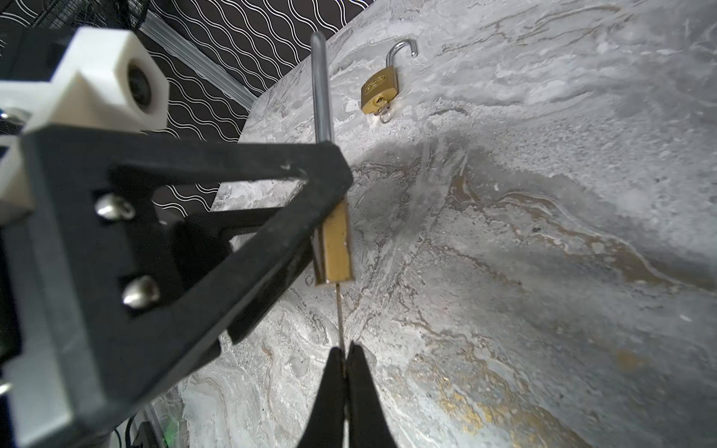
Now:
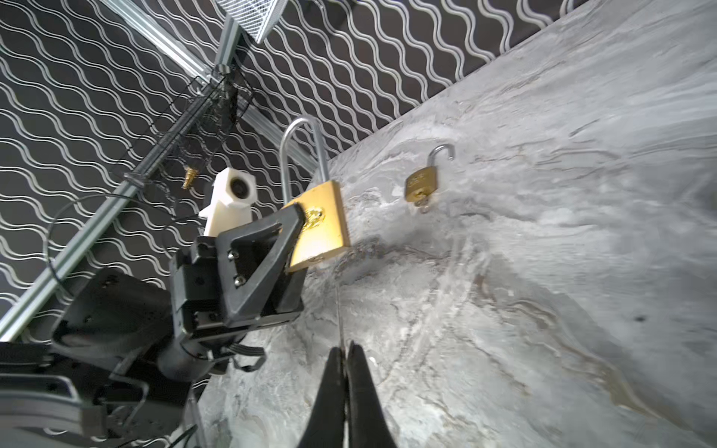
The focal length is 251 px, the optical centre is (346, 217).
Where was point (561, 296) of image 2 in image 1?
[557, 178]
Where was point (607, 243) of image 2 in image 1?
[610, 108]
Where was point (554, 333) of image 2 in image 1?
[552, 220]
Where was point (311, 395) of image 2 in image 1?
[270, 344]
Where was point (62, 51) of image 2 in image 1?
out of view
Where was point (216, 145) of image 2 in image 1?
hidden
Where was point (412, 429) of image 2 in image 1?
[390, 355]
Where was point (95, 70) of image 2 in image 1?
out of view
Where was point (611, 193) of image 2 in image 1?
[612, 52]
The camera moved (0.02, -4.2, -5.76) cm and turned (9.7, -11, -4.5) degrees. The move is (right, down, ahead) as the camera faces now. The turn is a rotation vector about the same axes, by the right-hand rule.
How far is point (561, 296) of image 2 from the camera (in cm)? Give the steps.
Same point in image 1: (557, 178)
Lens distortion: small
With the camera's turn undone = (557, 178) rotated by (-9.7, 11, 4.5) degrees = (656, 239)
Disparity in x = 656 − 561 = 95 px
Pixels from centre = 656 − 346 = 310 px
Depth = (focal length × move right − pixels from centre × move ahead) ÷ disparity = (251 × 0.02 − 310 × (-5.76)) ÷ 95 = (5.02 − (-1785.6)) ÷ 95 = 1790.62 ÷ 95 = 18.8 cm
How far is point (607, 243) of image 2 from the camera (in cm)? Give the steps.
Same point in image 1: (610, 108)
Lens distortion: small
With the camera's turn undone = (610, 108) rotated by (-9.7, 11, 4.5) degrees = (725, 160)
Disparity in x = 725 − 607 = 118 px
Pixels from centre = 725 − 346 = 379 px
Depth = (focal length × move right − pixels from centre × move ahead) ÷ disparity = (251 × 0.02 − 379 × (-5.76)) ÷ 118 = (5.02 − (-2183.04)) ÷ 118 = 2188.06 ÷ 118 = 18.5 cm
